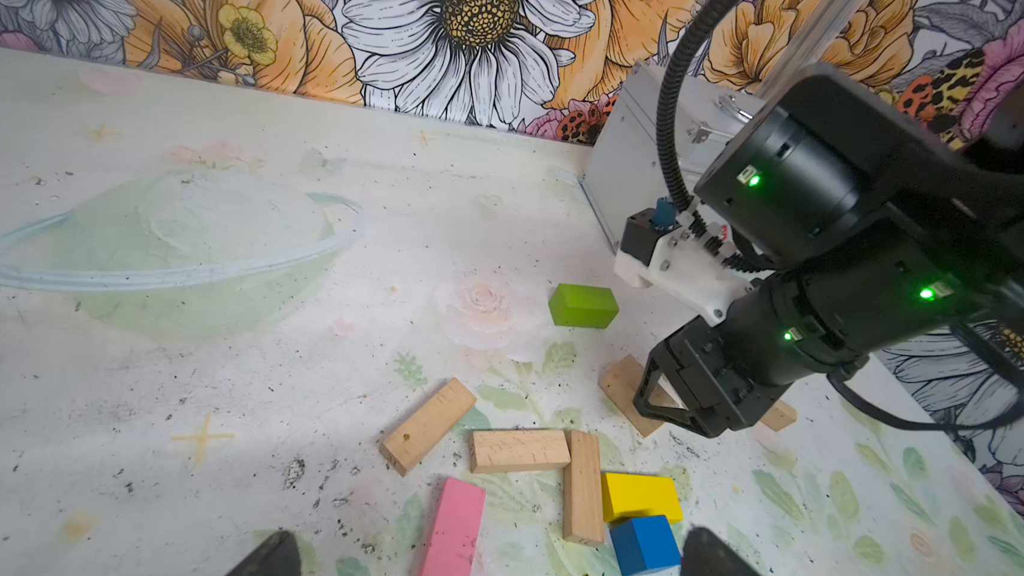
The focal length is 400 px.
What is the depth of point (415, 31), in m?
0.529
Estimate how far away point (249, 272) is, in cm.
33.4
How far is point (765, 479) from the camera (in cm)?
37.1
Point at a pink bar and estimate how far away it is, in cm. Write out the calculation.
Position in the image: (452, 539)
Opposite edges: (425, 532), (476, 544)
Size in pixels = √((476 - 425)² + (544 - 532)²) = 52 px
Real size ≈ 3.2 cm
Distance = focal length · real size / size in pixels = 400 · 3.2 / 52 = 24.6 cm
